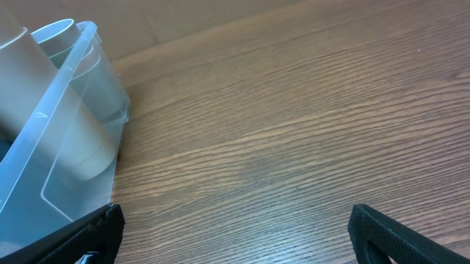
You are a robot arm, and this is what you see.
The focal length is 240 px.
Q1. Which side of the fingers is the container at (48, 198) on, and how far over?
A1. left by 15.1 centimeters

Q2. Tool tip moves 16 centimeters along its heading. Still short of the container at (48, 198) afterwards? True or false?
A2. false

